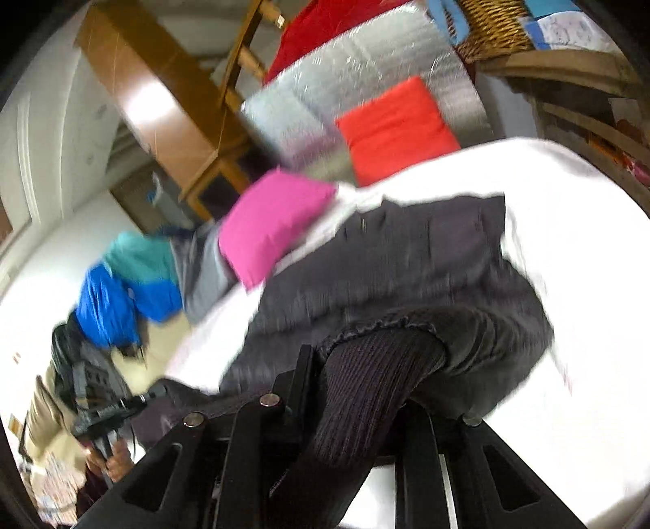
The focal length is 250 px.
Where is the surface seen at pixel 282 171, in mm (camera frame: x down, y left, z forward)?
(-357, 145, 715)

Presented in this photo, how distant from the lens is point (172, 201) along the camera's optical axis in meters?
3.442

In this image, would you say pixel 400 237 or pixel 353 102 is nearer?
pixel 400 237

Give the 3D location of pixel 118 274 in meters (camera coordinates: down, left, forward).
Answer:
(-0.046, 0.789, 0.692)

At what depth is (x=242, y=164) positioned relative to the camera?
96.8 cm

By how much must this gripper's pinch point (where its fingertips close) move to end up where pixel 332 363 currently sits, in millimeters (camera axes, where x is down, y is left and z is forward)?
(-9, 0, -42)

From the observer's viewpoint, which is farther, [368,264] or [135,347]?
[135,347]

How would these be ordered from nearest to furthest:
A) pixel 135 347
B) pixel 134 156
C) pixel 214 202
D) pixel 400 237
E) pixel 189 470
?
pixel 189 470
pixel 400 237
pixel 135 347
pixel 214 202
pixel 134 156

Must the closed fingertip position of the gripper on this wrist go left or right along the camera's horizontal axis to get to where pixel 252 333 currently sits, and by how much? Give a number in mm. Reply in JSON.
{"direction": "left", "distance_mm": 140}

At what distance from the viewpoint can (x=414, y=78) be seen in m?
0.618

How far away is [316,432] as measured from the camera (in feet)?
0.218

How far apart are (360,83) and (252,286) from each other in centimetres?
83.5

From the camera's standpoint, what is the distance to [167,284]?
0.791 m

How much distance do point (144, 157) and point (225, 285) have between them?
448.5 cm

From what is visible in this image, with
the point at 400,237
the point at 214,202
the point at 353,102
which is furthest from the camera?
the point at 214,202

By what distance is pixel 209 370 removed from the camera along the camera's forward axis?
17.41 inches

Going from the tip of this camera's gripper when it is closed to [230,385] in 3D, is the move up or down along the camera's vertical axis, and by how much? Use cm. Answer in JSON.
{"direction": "down", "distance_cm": 11.3}

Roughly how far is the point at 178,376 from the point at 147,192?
14.263ft

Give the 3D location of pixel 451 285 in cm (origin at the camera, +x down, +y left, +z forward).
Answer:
(-0.2, -13.0, 24.5)

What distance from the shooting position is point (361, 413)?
0.219ft

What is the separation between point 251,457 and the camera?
5.2 cm

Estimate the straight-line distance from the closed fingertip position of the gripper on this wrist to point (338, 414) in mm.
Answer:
61

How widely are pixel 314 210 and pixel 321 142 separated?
56.1 cm

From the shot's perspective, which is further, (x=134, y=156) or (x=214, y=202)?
(x=134, y=156)

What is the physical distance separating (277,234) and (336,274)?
28.5cm

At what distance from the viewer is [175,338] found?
2.410ft
